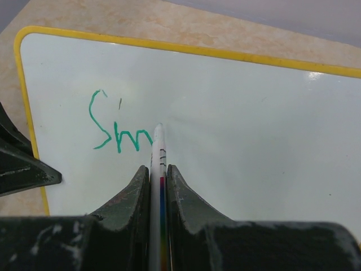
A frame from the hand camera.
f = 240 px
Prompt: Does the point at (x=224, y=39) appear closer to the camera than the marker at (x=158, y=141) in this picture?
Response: no

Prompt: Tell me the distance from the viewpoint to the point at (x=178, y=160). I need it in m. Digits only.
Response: 0.226

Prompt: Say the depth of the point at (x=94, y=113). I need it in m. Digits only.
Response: 0.225

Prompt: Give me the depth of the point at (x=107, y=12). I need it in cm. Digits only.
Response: 55.2

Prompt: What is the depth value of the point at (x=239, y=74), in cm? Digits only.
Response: 18.9

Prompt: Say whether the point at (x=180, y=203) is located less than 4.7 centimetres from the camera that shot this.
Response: no

